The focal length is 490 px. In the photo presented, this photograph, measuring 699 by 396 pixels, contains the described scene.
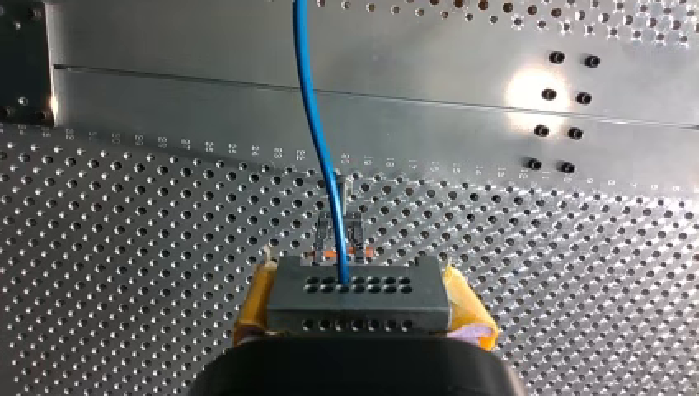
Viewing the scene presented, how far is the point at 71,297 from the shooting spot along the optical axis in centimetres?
47.7

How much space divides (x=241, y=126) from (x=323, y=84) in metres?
0.080

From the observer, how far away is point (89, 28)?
1.326ft

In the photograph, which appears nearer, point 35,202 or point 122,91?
point 122,91

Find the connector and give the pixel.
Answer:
(358, 292)

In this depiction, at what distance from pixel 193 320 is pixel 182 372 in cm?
6.0

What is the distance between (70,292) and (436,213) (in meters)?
0.356

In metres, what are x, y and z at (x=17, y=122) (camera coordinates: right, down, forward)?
(-0.283, -0.075, 0.422)

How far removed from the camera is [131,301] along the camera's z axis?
0.480 meters

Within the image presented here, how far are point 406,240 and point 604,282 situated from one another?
0.196 m

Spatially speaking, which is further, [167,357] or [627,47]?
[167,357]

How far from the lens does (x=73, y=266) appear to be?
1.532 feet

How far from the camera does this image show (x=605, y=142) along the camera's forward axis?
17.20 inches

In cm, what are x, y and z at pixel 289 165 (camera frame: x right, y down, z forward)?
(-5.5, -4.1, 44.1)

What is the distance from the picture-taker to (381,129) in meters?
0.432

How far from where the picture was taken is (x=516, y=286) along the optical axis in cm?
47.9

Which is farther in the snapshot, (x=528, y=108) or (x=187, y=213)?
(x=187, y=213)

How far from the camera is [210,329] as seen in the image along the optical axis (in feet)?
1.605
